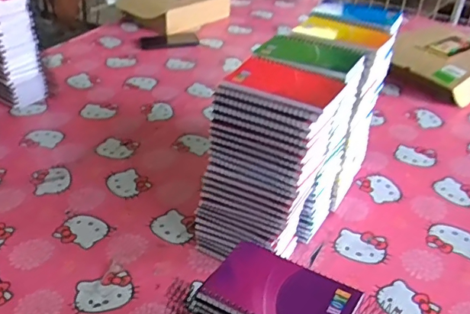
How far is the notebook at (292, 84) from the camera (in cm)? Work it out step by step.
Edges: (239, 66), (336, 98)
Real size ≈ 12.2 cm
Apparent size = √((336 − 239)² + (98 − 66)²) = 102 px
Focal length ≈ 500 px
Depth = focal length × real size / apparent size = 500 × 12.2 / 102 = 59.8 cm
